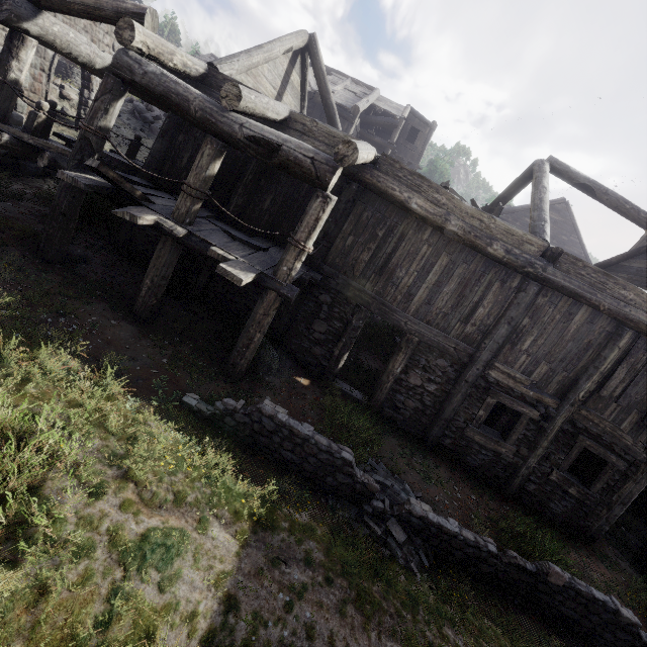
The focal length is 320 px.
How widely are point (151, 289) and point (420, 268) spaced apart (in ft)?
19.9

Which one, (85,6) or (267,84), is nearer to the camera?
(85,6)

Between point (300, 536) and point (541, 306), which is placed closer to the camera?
point (300, 536)

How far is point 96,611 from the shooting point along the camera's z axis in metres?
2.89

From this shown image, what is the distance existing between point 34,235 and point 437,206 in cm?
933

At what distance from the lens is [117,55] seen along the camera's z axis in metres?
5.76

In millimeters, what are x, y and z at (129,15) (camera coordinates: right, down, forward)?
(-3476, -5527, 5809)

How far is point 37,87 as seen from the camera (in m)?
12.2

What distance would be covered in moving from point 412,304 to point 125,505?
6.76 metres

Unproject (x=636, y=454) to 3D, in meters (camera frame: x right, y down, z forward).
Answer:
(7.67, 3.21, 7.93)

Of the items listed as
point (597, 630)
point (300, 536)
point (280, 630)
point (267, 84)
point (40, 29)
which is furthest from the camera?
point (267, 84)

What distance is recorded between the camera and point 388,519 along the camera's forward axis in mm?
5422

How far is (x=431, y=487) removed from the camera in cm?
727

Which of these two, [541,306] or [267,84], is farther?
[267,84]

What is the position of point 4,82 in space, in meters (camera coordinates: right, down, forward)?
(-6.30, -4.76, 6.39)

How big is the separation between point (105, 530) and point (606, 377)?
1005 cm

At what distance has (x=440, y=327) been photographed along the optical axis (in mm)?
8086

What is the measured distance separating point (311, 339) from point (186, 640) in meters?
6.28

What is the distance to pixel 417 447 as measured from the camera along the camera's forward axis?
27.8ft

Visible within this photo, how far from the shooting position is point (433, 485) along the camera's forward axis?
7.37 meters

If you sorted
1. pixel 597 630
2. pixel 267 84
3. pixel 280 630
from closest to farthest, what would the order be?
pixel 280 630, pixel 597 630, pixel 267 84

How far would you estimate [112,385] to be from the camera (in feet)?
16.1

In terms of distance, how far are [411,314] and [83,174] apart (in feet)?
24.3
